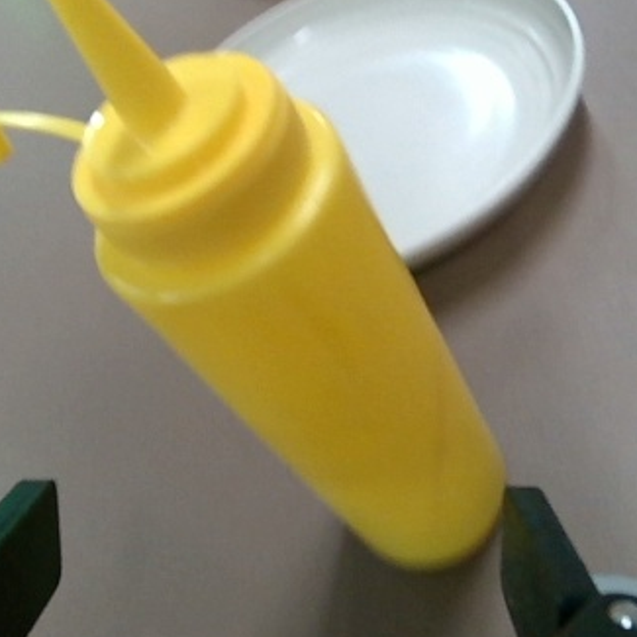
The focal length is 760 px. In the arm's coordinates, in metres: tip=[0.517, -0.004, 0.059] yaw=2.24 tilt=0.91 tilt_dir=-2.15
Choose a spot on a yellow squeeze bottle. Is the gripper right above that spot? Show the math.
Yellow squeeze bottle: pixel (244, 242)
Going straight down, the gripper lands at: (389, 588)
Offset right in the image ≈ 0.024 m (measured parallel to the ground, though from here the point appears left of the landing spot)
Offset up in the image ≈ 0.010 m
Image right, in the arm's axes = (cos(yaw), sin(yaw)) = (cos(2.24), sin(2.24)) = (-0.620, 0.784)
Image up, in the arm's axes = (-sin(yaw), cos(yaw)) = (-0.784, -0.620)
Move = offset right · image right + offset up · image up = 0.024 · (-0.620, 0.784) + 0.010 · (-0.784, -0.620) = (-0.023, 0.013) m
New position = tip + move = (0.517, -0.004) + (-0.023, 0.013) = (0.494, 0.009) m
Length of the move = √((-0.023)² + 0.013²) = 0.026 m
Lined up (within 0.02 m)? 0.026 ≥ 0.02, so no
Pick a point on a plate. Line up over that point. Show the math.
Plate: pixel (443, 61)
Going straight down, the gripper lands at: (389, 588)
Offset right in the image ≈ 0.039 m
Offset up in the image ≈ 0.224 m
Image right, in the arm's axes = (cos(yaw), sin(yaw)) = (cos(2.24), sin(2.24)) = (-0.620, 0.784)
Image up, in the arm's axes = (-sin(yaw), cos(yaw)) = (-0.784, -0.620)
Move = offset right · image right + offset up · image up = 0.039 · (-0.620, 0.784) + 0.224 · (-0.784, -0.620) = (-0.200, -0.108) m
New position = tip + move = (0.517, -0.004) + (-0.200, -0.108) = (0.317, -0.112) m
Length of the move = √((-0.200)² + (-0.108)²) = 0.227 m
Lined up before the move (within 0.02 m)? 0.227 ≥ 0.02, so no
